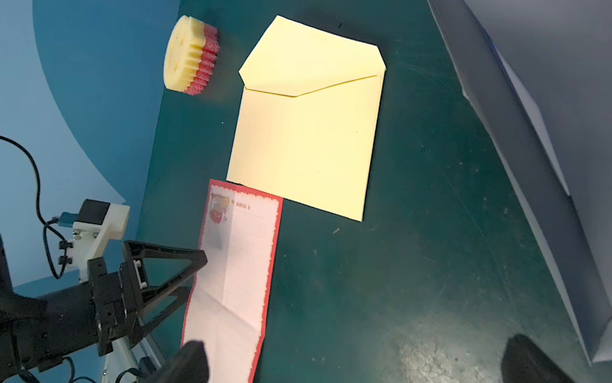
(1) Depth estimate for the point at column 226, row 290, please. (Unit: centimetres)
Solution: approximately 39.6 centimetres
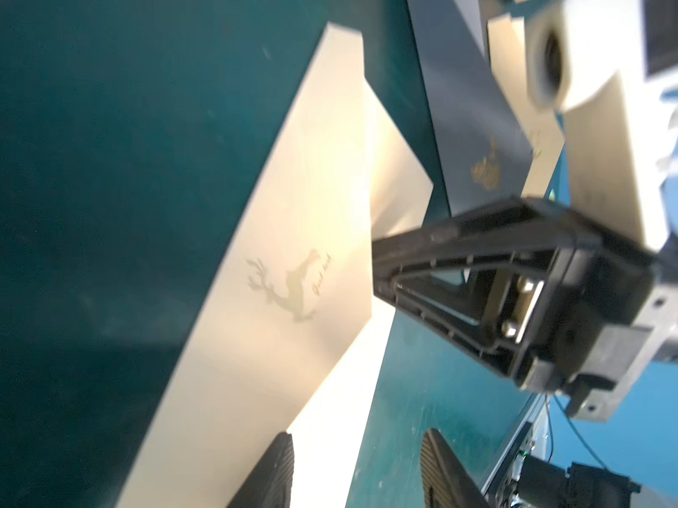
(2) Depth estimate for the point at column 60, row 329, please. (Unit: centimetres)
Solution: approximately 7.7 centimetres
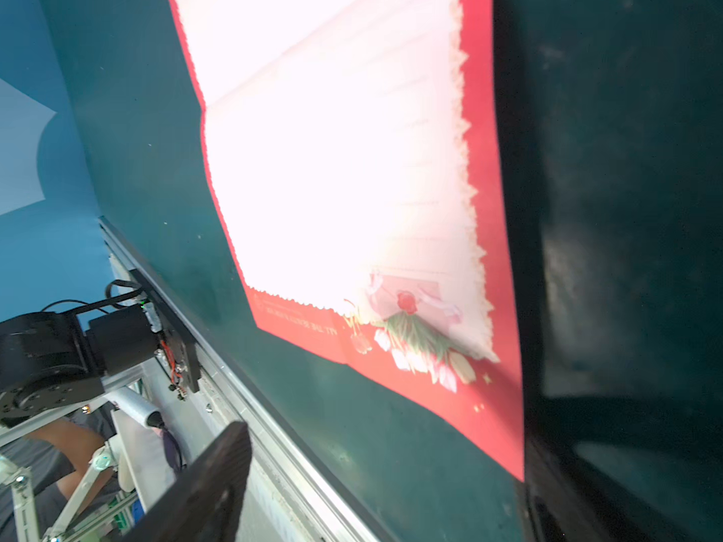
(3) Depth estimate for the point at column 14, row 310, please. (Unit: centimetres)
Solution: approximately 55.8 centimetres
